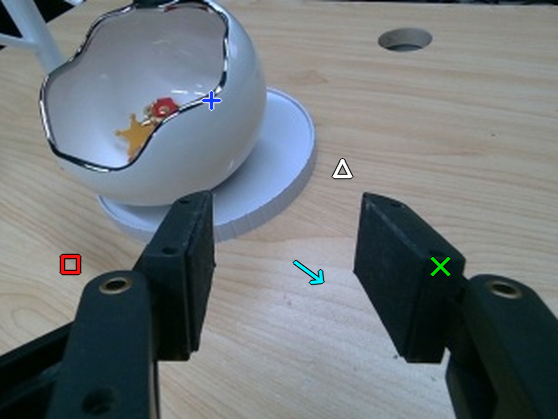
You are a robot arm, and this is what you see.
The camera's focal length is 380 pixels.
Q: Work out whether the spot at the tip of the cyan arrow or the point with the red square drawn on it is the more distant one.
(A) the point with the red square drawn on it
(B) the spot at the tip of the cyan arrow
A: (A)
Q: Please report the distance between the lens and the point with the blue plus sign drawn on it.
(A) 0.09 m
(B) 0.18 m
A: (B)
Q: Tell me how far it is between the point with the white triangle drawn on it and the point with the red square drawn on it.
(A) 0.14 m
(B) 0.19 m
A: (B)
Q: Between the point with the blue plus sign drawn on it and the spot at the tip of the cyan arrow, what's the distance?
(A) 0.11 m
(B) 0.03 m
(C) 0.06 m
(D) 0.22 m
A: (A)
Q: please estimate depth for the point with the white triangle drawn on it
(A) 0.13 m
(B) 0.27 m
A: (B)
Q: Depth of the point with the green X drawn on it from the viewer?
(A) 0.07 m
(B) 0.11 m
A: (A)
